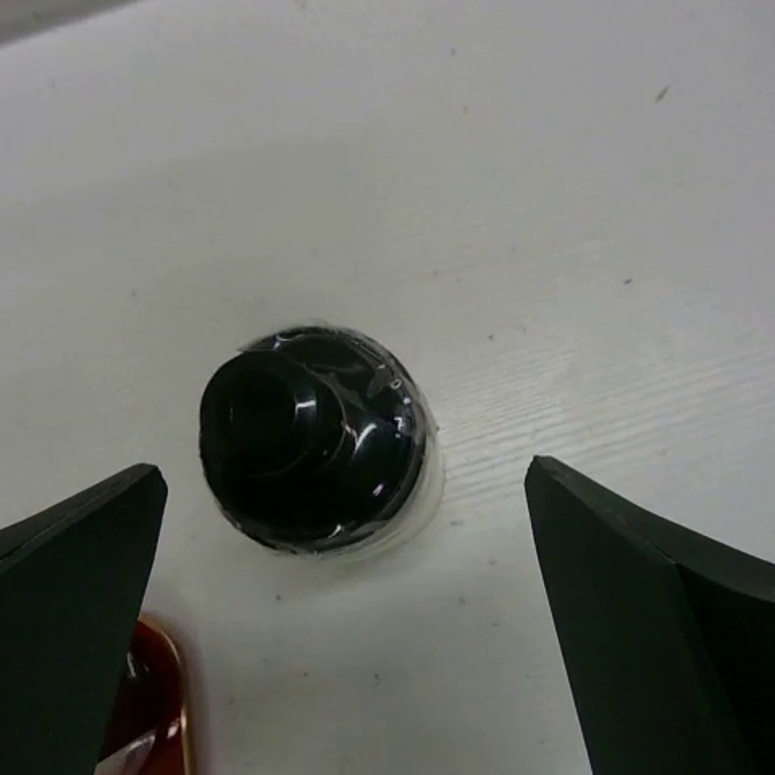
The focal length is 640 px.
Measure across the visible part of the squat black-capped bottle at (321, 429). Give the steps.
Actual size: about 5.5 cm
Edge pixels: (321, 326), (321, 552)
Apparent size = 552 - 326 = 226 px
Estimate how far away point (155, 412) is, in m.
0.279
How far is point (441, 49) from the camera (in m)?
0.301
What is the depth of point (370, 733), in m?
0.240
